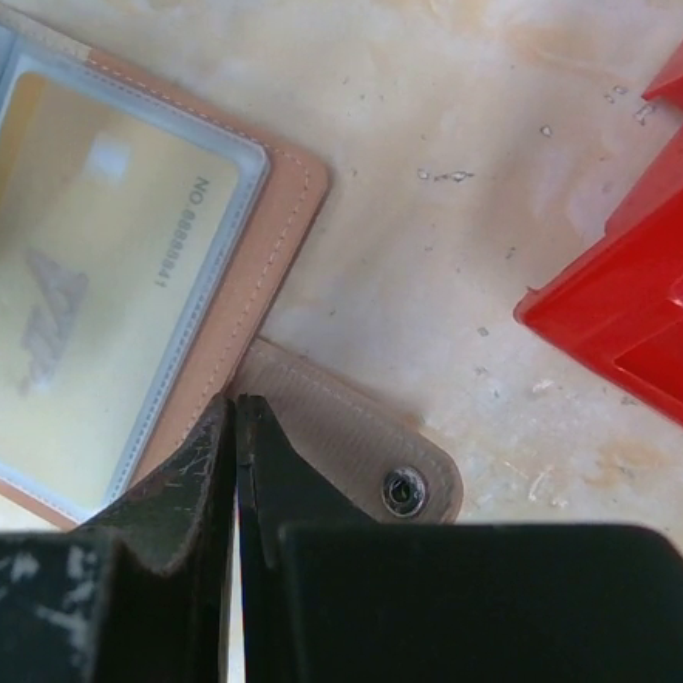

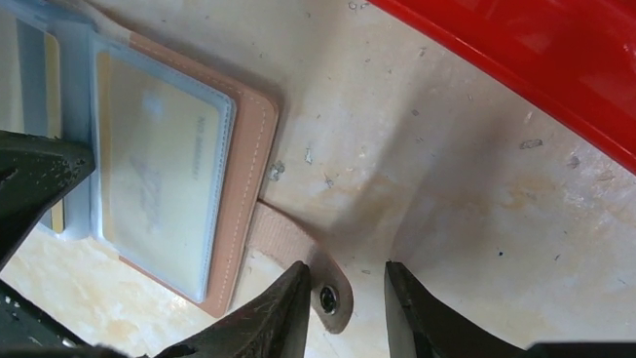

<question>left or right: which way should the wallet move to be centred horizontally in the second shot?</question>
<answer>Right</answer>
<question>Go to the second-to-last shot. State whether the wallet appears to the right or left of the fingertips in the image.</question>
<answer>Left</answer>
